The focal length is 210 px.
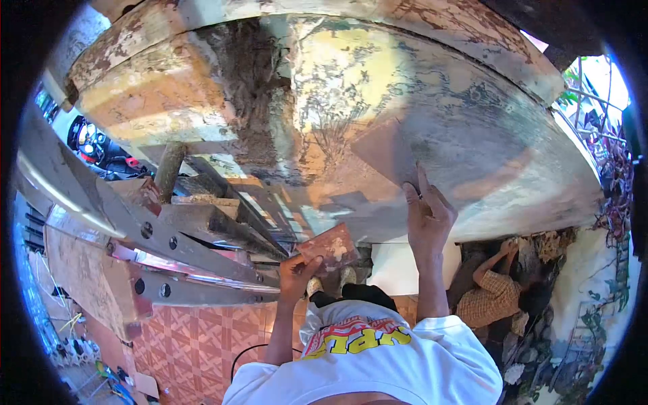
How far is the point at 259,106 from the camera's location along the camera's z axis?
0.271 meters

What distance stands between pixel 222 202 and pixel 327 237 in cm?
24.3

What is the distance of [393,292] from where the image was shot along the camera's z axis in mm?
1421

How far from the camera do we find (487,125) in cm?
21.6

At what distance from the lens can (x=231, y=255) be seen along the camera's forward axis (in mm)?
402

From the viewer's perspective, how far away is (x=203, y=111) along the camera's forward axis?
213 mm

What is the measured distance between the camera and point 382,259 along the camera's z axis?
1537mm

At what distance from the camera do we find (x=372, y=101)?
209 mm

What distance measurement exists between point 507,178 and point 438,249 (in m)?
0.307

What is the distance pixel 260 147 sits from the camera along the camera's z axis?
1.084 feet

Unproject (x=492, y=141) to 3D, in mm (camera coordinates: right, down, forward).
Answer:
(266, -112, 250)

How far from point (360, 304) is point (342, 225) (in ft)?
1.129

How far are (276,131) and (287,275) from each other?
27.7 cm

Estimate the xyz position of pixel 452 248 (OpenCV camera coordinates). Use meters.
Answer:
(0.967, 0.314, 1.430)

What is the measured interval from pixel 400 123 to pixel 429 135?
5.8 cm

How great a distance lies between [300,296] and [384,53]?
1.441 ft

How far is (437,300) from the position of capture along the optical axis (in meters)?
0.325

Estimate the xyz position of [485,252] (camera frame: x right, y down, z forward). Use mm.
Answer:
(1520, 421, 1584)
